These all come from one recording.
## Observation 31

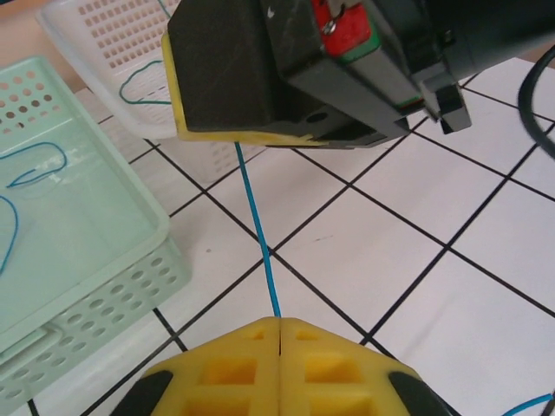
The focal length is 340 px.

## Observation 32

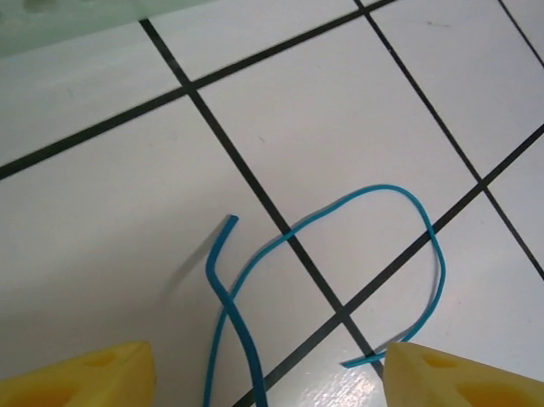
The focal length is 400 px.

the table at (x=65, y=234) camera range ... 11.7 centimetres.
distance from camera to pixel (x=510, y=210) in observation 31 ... 28.7 centimetres.
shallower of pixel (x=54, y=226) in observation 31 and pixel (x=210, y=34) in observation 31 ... Pixel (x=210, y=34) in observation 31.
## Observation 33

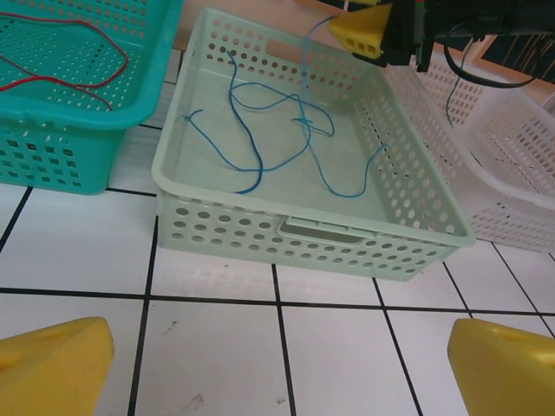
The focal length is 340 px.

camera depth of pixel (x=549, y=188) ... 48.6 centimetres.
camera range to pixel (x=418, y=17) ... 27.0 centimetres.
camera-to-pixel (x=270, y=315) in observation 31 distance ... 25.6 centimetres.
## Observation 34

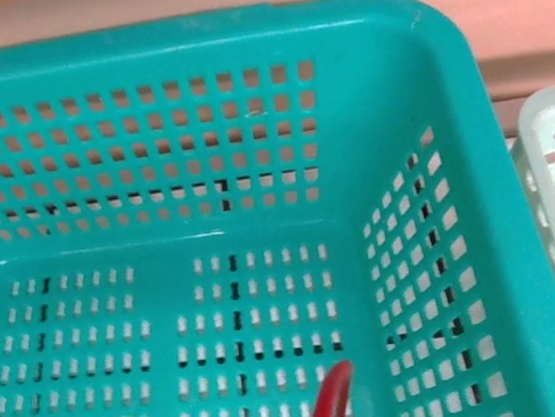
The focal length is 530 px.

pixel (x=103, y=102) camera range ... 21.0 centimetres.
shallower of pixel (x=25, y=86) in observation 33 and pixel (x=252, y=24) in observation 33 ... Pixel (x=25, y=86) in observation 33.
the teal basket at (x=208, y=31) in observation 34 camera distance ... 19.5 centimetres.
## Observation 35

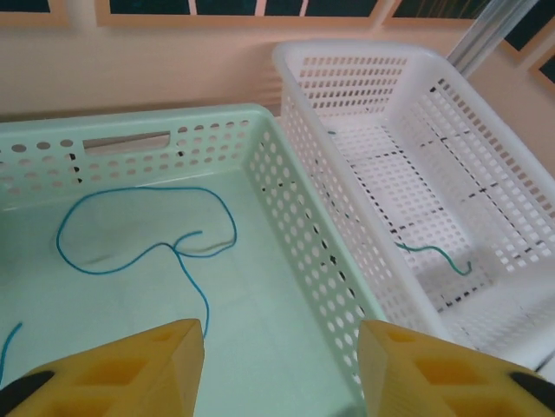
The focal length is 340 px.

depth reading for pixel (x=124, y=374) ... 7.3 centimetres.
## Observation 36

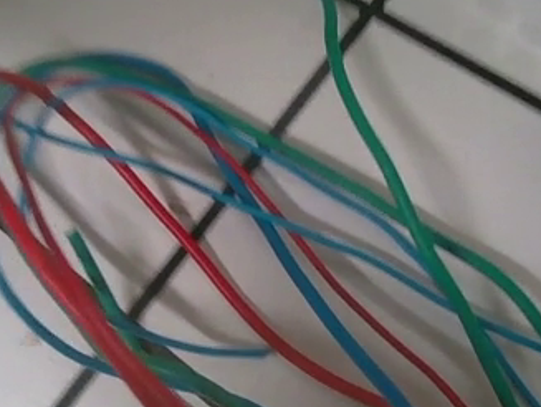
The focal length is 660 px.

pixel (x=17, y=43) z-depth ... 18.5 centimetres.
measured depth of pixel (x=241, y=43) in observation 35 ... 36.8 centimetres.
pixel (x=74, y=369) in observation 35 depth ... 6.6 centimetres.
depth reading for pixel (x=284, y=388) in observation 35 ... 27.6 centimetres.
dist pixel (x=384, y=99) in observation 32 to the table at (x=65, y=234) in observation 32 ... 14.1 centimetres.
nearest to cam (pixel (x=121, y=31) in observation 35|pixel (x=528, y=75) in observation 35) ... Pixel (x=121, y=31) in observation 35.
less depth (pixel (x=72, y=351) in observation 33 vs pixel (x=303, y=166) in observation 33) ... Pixel (x=72, y=351) in observation 33.
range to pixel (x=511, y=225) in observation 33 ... 37.8 centimetres.
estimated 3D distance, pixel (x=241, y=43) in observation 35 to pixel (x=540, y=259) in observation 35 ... 40.8 centimetres.
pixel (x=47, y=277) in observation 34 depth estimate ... 26.3 centimetres.
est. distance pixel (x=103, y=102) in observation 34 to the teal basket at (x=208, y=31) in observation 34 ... 5.2 centimetres.
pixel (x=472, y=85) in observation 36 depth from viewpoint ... 15.8 centimetres.
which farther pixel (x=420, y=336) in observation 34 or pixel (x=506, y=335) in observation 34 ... Pixel (x=420, y=336) in observation 34.
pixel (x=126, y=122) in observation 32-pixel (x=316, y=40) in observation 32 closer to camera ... Pixel (x=126, y=122) in observation 32.
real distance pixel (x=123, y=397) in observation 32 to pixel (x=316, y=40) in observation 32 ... 15.5 centimetres.
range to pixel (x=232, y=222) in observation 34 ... 26.4 centimetres.
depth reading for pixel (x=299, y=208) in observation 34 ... 26.1 centimetres.
